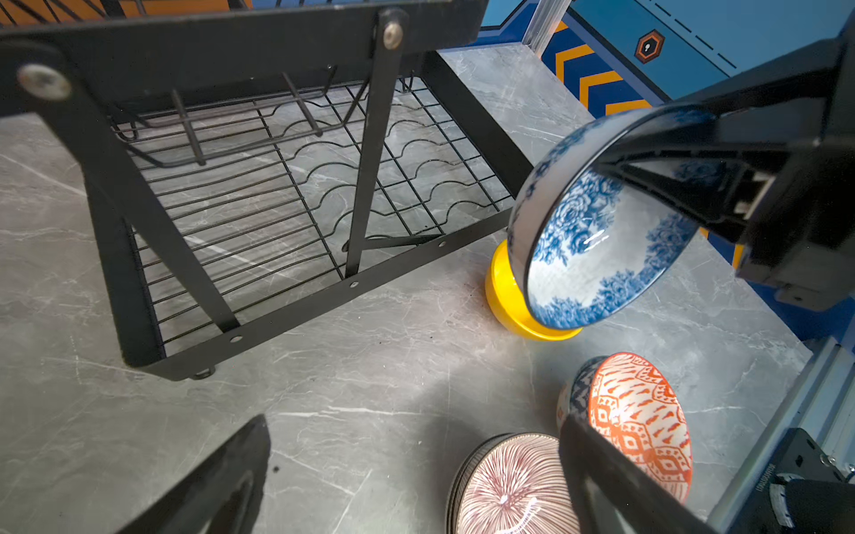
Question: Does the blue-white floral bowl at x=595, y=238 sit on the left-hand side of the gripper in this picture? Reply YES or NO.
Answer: NO

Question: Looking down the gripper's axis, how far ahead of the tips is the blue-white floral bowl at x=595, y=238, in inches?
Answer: 4.6 in

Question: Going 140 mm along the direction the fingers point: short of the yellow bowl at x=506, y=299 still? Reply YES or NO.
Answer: YES

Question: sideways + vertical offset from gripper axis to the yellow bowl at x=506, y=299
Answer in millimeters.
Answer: 89 mm right, 73 mm down

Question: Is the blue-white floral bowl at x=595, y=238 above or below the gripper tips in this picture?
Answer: above

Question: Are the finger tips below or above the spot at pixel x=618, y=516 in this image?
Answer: above

